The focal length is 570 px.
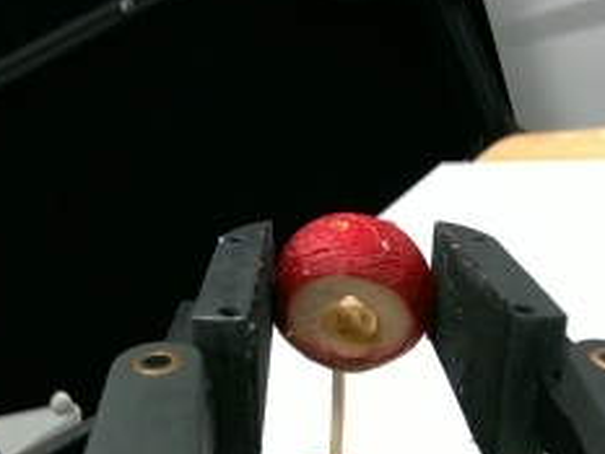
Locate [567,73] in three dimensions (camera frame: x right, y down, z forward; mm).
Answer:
(747, -432, 1588)

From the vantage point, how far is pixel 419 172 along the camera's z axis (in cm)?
151.2

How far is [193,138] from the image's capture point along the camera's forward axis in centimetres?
126.4

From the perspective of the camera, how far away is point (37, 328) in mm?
1183

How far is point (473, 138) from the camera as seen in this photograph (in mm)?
1519

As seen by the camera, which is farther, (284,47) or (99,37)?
(284,47)

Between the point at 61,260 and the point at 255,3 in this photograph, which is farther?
the point at 255,3

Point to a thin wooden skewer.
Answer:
(336,418)

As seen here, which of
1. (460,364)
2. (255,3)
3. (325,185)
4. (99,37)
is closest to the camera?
(460,364)

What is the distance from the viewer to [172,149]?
1247 mm

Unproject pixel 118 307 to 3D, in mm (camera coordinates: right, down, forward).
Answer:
(-406, 178, 1242)

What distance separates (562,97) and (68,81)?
4.335 ft

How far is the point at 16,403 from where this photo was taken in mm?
1186

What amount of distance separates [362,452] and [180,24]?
1107 mm

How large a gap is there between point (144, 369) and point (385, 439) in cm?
27.6

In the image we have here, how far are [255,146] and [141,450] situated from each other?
1290 mm

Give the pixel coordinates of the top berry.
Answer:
(354, 294)

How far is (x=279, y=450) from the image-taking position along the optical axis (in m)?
0.356

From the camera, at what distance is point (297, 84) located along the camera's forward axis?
1.350 meters
